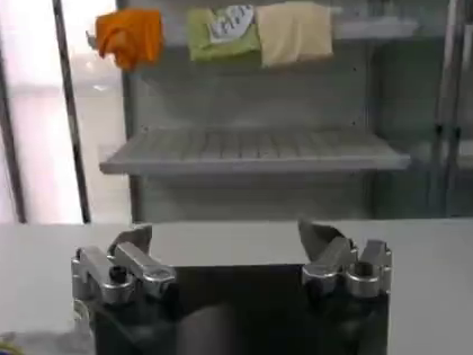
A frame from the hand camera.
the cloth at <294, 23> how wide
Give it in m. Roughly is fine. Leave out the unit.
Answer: 0.19
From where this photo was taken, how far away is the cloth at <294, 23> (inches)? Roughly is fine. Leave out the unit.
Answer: 39
